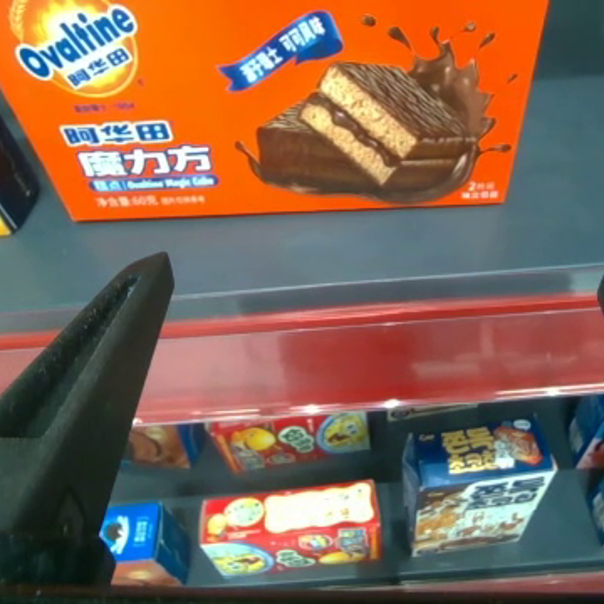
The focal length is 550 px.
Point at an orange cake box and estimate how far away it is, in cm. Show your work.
Pixel: (302, 527)
Opposite edges: (202, 540), (380, 519)
Size in pixels = √((380 - 202)² + (540 - 519)²) = 179 px
True size ≈ 13.8 cm
Depth = focal length · true size / size in pixels = 550 · 13.8 / 179 = 42.4 cm
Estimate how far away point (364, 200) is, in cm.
20.5
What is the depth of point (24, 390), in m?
0.084
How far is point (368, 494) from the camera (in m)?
0.434
